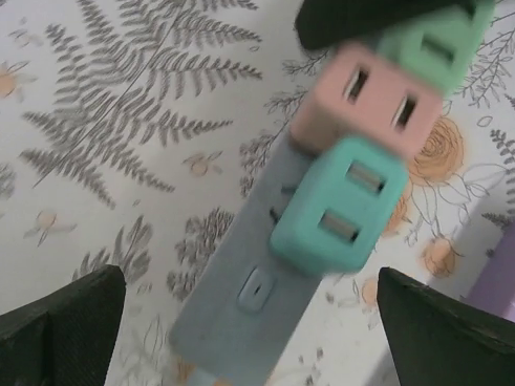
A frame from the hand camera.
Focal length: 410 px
<question>How far does the hand have to reach forward to get level with the pink plug near <364, 101> (meters)?</question>
<answer>0.032 m</answer>
<question>can u tell if the teal plug near <339, 217> is left or right of gripper</question>
<answer>right</answer>
<question>What lateral offset do the fingertips have to make up to be aligned with the grey-blue socket strip near <234, 297> (meters)?</question>
<answer>0.005 m to the left</answer>
<question>Where does the green plug near <433, 39> sit laterally compared with the fingertips (meters)?</question>
<answer>0.060 m to the right</answer>
<question>Along the approach direction, how far is the green plug near <433, 39> past the fingertips (meters)?</question>
<answer>0.052 m</answer>
<question>Is the tool tip left of the pink plug near <364, 101>? Answer yes or no.</question>
<answer>yes</answer>
